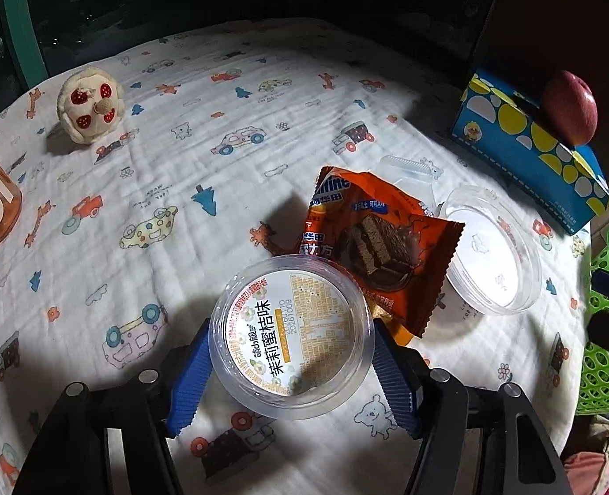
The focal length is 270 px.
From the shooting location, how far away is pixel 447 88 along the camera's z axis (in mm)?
371

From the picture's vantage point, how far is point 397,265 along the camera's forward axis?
5.25 inches

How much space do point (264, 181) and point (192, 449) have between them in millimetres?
190

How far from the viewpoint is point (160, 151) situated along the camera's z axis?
0.215 meters

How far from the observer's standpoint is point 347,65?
1.157 ft

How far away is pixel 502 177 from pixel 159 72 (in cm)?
49.7

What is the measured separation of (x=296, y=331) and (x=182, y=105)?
28.0 centimetres

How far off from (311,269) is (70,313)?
169mm

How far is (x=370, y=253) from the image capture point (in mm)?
139

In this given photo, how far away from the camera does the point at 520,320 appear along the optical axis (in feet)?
0.530

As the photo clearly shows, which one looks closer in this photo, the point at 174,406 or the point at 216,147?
the point at 174,406

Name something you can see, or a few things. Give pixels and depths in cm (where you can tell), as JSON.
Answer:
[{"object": "orange chocolate-wafer wrapper", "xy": [385, 244], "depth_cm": 13.6}, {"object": "thin clear lid", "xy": [409, 170]}, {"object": "printed lid", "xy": [292, 335], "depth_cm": 11.4}, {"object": "clear round plastic container", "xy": [490, 254]}]

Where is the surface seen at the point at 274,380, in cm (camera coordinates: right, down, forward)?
(-1.2, 5.5, 10.3)

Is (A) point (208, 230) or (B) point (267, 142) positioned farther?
(B) point (267, 142)

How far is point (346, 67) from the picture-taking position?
0.349m

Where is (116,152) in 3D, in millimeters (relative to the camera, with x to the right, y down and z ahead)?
(-186, -97, 212)

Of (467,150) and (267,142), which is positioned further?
(467,150)

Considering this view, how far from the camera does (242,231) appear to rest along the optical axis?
7.09 inches
